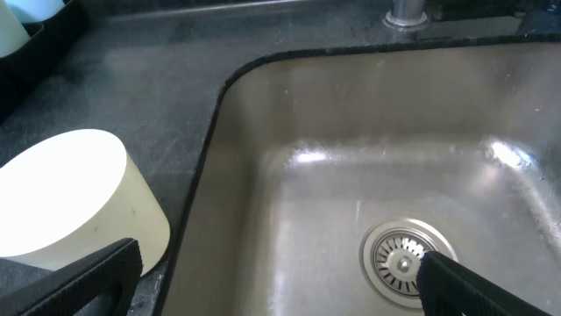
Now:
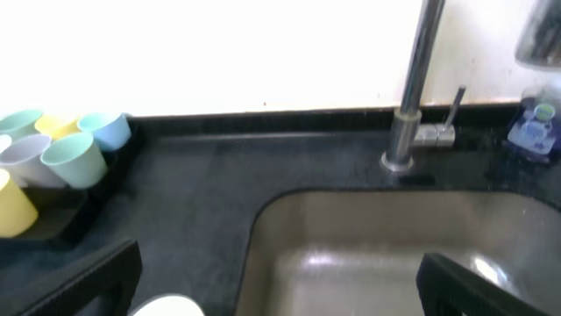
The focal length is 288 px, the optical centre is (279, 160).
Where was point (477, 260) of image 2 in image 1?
[495, 146]
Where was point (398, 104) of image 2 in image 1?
out of view
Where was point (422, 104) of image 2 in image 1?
out of view
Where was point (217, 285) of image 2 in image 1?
[175, 157]
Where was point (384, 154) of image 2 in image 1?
[389, 11]
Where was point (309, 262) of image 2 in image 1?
[299, 159]
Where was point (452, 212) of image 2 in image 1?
[472, 80]
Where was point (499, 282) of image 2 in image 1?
[520, 167]
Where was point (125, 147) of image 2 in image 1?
[56, 18]
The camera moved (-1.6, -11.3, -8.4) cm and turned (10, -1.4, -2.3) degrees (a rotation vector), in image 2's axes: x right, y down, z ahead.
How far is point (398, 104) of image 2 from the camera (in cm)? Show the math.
Match in image 1: out of view, so can't triangulate
Depth ≈ 52.5 cm
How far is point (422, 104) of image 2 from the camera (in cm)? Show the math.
Match in image 1: out of view, so can't triangulate
Depth ≈ 51.5 cm
